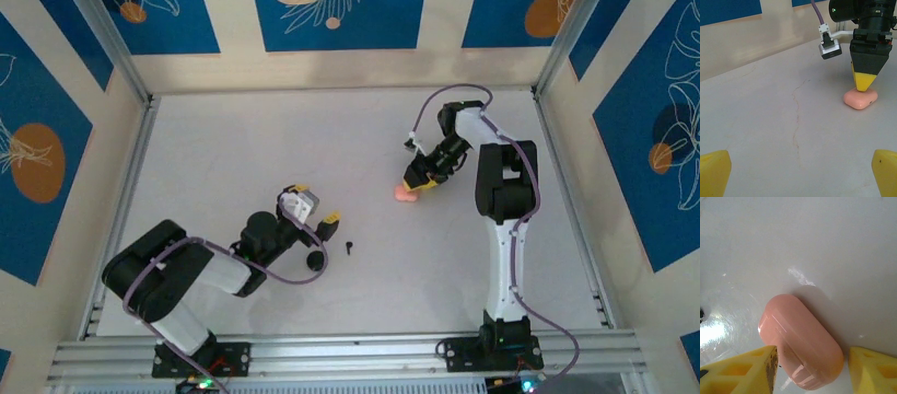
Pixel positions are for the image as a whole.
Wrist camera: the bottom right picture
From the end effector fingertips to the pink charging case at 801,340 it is 0.6 inches.
